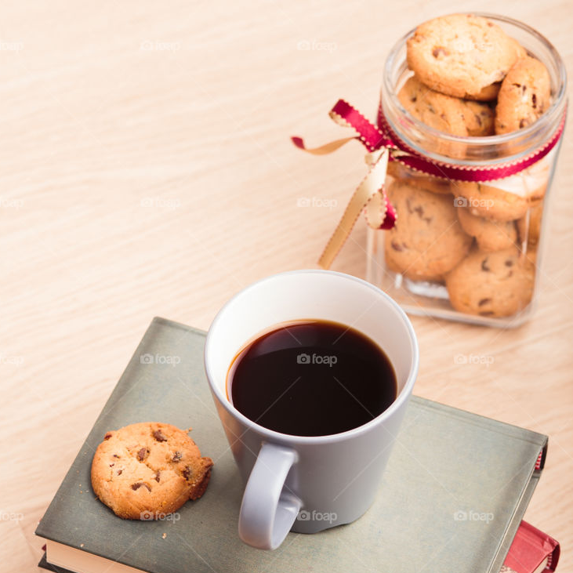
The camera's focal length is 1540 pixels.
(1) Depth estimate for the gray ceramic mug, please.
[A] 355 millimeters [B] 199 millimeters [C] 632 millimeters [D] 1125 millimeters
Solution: [C]
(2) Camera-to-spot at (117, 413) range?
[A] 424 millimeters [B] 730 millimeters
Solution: [B]
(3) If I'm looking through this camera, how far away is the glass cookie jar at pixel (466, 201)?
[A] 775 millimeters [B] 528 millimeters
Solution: [A]
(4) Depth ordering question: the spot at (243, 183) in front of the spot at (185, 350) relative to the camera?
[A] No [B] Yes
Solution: [A]
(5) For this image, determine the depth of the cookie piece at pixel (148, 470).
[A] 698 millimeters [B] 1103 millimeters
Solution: [A]
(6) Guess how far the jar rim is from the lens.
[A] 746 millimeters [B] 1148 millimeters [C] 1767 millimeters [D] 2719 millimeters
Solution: [A]
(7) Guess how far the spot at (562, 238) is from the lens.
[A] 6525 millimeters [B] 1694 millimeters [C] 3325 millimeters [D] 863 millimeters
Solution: [D]
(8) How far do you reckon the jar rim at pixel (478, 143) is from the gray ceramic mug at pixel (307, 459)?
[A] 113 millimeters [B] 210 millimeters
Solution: [B]
